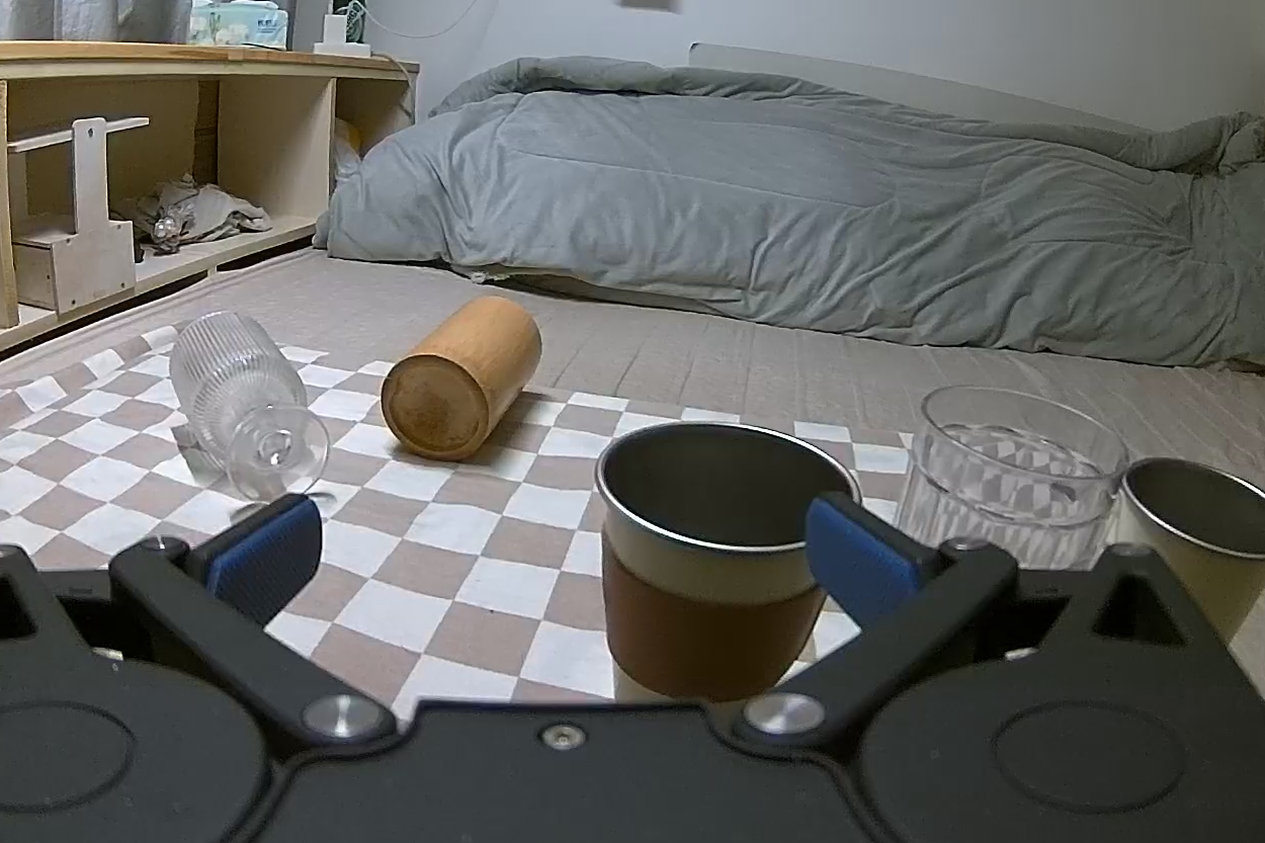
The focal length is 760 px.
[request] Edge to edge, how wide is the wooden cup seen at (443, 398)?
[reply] 6.5cm
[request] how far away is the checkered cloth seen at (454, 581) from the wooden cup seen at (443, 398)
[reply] 13.4cm
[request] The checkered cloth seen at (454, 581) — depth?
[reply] 33.6cm
